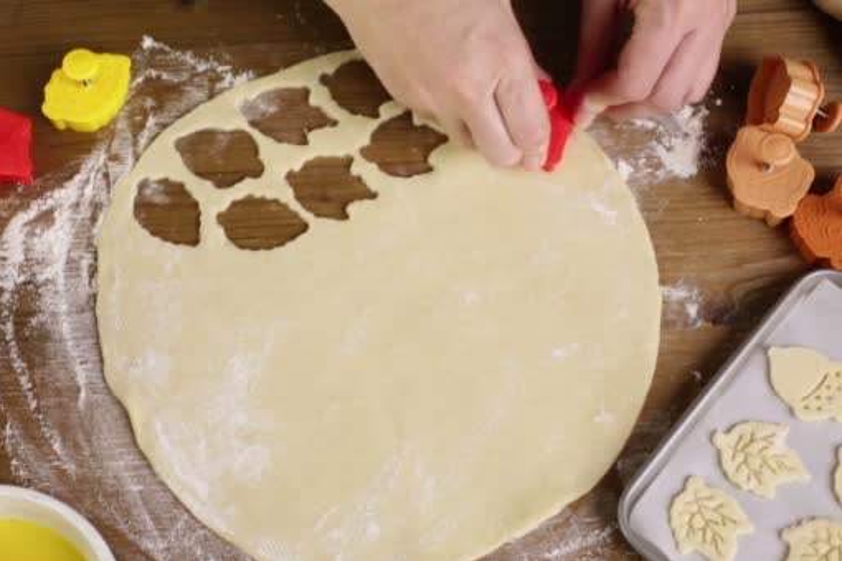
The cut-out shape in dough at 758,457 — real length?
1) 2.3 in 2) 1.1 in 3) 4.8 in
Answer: 1) 2.3 in
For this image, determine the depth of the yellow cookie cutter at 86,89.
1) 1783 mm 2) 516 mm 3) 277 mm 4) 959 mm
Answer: 4) 959 mm
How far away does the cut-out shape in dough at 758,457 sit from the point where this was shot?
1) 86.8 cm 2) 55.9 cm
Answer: 1) 86.8 cm
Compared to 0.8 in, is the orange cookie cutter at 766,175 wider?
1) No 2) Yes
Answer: 2) Yes
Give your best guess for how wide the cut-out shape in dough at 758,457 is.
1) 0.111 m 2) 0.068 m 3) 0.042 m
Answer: 3) 0.042 m
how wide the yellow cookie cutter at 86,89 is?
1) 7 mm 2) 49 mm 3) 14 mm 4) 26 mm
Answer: 2) 49 mm
